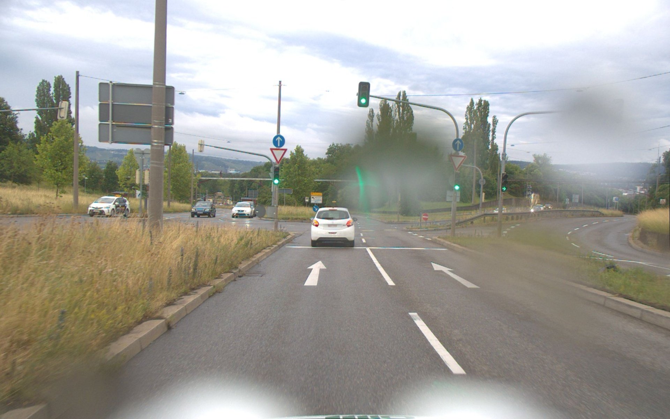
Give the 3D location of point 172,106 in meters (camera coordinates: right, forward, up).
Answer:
(-4.59, 15.42, 2.60)

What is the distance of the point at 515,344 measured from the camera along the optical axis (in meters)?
6.48

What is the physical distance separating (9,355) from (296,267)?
1022 centimetres

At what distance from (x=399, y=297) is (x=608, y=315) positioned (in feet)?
10.6

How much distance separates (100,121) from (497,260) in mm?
11410

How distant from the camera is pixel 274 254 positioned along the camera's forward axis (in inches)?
711

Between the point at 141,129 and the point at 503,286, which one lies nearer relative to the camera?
the point at 503,286

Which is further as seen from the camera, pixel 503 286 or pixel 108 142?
pixel 108 142

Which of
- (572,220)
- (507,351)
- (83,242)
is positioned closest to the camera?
(507,351)

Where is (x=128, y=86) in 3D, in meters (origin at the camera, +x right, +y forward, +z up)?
(-5.76, 15.29, 3.09)

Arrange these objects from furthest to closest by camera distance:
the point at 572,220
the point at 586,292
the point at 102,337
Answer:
the point at 572,220 > the point at 586,292 > the point at 102,337

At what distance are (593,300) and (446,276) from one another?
3803mm

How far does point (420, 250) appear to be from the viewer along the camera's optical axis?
66.4ft

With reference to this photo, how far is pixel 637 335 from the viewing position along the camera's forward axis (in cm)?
702

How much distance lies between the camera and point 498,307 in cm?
884

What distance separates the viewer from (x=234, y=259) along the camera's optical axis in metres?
12.7

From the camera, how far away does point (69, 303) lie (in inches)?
217

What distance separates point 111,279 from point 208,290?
7.09 feet

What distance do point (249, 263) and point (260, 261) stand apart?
148cm

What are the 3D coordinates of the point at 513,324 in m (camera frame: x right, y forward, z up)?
(2.32, 7.56, -1.51)

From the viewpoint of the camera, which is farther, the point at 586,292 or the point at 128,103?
the point at 128,103

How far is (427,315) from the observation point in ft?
26.6

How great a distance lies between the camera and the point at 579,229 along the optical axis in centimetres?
4452
